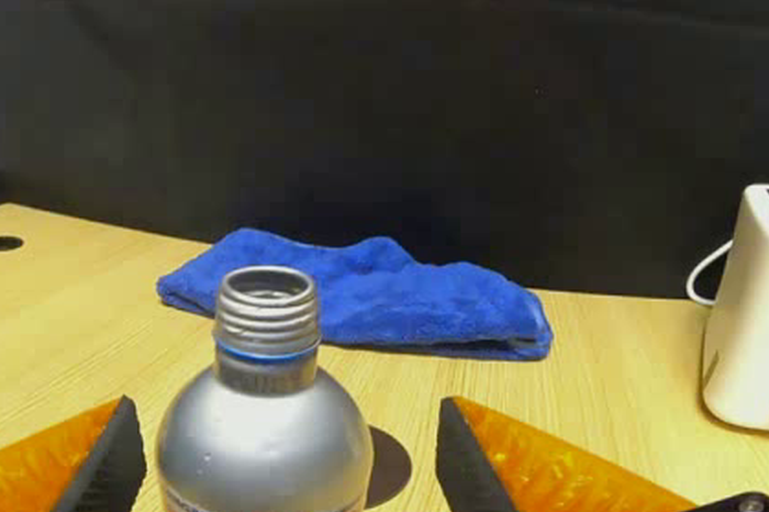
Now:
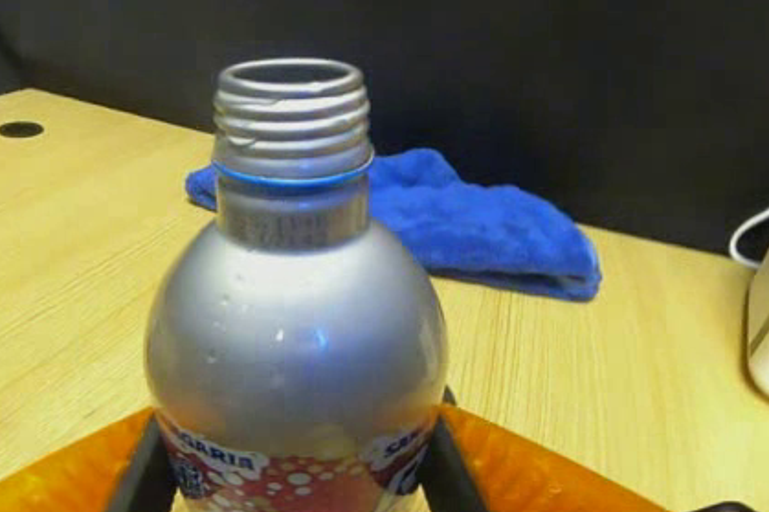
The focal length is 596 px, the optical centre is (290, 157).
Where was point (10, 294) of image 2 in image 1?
[3, 389]
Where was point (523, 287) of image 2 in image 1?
[476, 353]
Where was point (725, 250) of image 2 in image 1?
[682, 293]
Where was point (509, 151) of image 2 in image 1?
[461, 224]
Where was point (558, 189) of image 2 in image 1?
[510, 258]
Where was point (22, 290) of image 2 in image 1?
[14, 387]
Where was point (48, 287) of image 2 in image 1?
[37, 383]
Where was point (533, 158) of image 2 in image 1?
[486, 230]
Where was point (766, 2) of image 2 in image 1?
[683, 53]
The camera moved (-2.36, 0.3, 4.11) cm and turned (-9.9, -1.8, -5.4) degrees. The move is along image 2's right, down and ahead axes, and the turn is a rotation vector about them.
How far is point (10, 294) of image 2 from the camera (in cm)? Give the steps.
Same point in image 1: (3, 389)
Lens distortion: too large to triangulate
Depth by eye ≈ 35.2 cm
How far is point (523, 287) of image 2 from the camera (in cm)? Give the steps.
Same point in image 1: (476, 353)
Lens distortion: too large to triangulate
Depth by eye ≈ 41.1 cm
